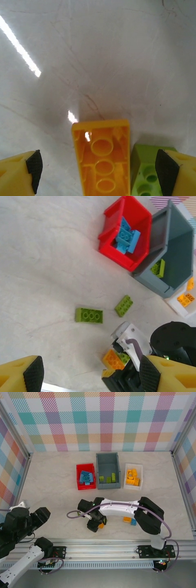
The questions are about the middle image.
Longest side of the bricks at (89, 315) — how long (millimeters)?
Probably 67 mm.

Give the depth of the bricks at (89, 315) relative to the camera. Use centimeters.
Close to 38.8 cm.

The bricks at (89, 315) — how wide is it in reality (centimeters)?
Close to 3.2 cm.

